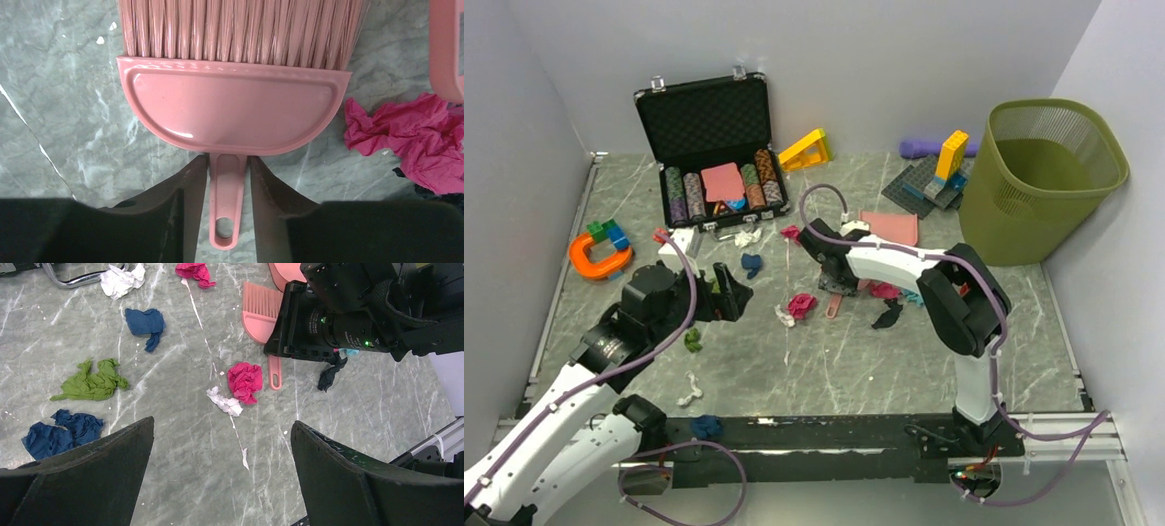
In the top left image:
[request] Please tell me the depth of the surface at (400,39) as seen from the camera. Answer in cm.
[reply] 12.4 centimeters
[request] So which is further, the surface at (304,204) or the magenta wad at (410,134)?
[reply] the magenta wad at (410,134)
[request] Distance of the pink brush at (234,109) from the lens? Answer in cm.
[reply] 12.7 centimeters
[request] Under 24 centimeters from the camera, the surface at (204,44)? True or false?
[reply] true
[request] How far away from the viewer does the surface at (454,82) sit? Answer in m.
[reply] 0.083 meters
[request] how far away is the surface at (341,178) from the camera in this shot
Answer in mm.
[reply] 156 millimeters
